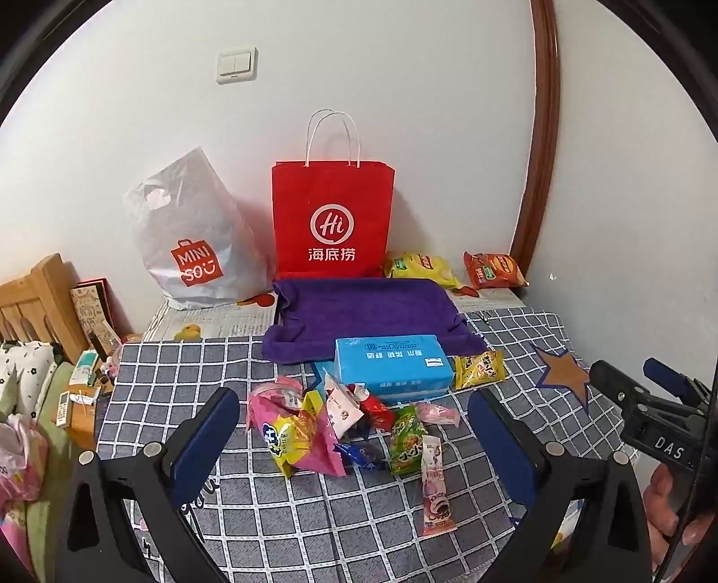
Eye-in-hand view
### I'm trying to figure out if the blue tissue pack @ (397, 369) or the red paper bag @ (330, 209) is closer to the camera. Which?
The blue tissue pack.

### What's the blue tissue pack @ (397, 369)'s width in inches?
4 inches.

### Find the distance between the purple cloth @ (320, 312) and the camera. In inches, please.
21 inches.

